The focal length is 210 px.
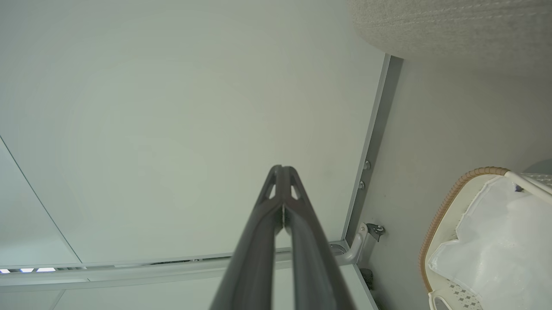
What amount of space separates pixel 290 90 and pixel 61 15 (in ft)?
2.050

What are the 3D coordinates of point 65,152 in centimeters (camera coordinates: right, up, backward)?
(-67.9, 6.3, -66.5)

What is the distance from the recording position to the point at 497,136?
37.3 cm

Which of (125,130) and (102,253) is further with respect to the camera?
(102,253)

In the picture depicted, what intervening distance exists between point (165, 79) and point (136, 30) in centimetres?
13.2

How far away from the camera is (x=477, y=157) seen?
415 mm

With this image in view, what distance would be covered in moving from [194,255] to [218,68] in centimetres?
79.9

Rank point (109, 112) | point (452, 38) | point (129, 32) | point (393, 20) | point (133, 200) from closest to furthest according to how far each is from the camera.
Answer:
point (452, 38) → point (393, 20) → point (129, 32) → point (109, 112) → point (133, 200)

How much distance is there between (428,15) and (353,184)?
727 millimetres

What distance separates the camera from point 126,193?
30.20 inches

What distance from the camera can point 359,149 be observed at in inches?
30.86

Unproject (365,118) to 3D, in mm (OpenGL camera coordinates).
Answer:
(303, 183, -722)

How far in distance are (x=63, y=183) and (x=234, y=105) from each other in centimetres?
65.9

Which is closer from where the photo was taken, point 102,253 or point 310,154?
point 310,154

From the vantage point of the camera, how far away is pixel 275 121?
70.0cm

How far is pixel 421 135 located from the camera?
1.855ft

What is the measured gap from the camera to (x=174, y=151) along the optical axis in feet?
2.332

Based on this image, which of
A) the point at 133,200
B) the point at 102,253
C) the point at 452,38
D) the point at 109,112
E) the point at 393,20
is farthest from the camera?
the point at 102,253

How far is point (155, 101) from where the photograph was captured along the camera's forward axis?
630mm

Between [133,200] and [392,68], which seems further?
[133,200]

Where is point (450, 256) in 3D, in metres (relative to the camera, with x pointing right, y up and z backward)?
(0.337, -0.163, -0.404)

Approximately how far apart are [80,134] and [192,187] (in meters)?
0.374

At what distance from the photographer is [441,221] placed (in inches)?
14.78
